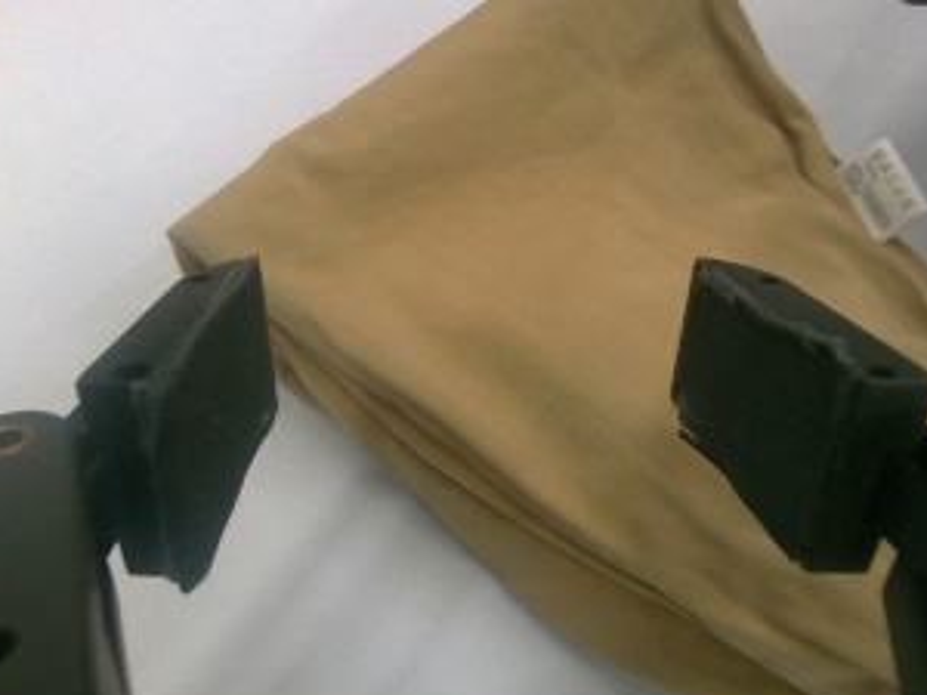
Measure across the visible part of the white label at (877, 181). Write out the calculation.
Real size ~ 2.5 cm
Endpoints: (860, 154), (905, 225)
Size in pixels = sqrt((905 - 860)**2 + (225 - 154)**2) = 84 px
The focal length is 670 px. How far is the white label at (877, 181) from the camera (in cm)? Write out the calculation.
Distance from the camera = focal length * real size / size in pixels = 670 * 2.5 / 84 = 19.9 cm
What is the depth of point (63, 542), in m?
0.060
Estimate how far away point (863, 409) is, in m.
0.075
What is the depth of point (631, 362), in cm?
16.5
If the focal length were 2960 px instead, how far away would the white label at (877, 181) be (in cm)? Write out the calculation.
Distance from the camera = focal length * real size / size in pixels = 2960 * 2.5 / 84 = 88.1 cm
